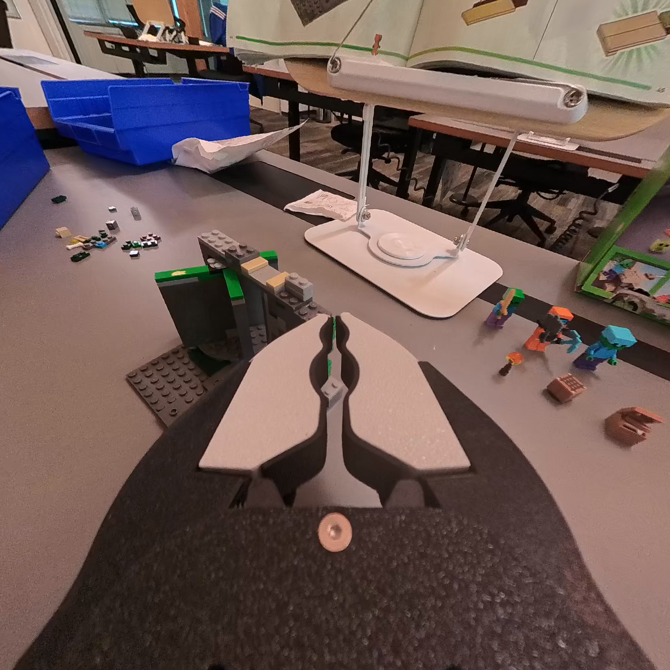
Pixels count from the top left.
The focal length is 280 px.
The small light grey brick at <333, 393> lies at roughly 0.194 metres from the camera.
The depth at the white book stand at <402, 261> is 0.340 metres.
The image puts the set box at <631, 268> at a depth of 0.299 metres.
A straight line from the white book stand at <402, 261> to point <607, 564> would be 0.292 metres long.
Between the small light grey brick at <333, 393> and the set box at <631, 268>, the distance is 0.350 metres.
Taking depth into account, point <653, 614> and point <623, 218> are 0.354 metres apart.
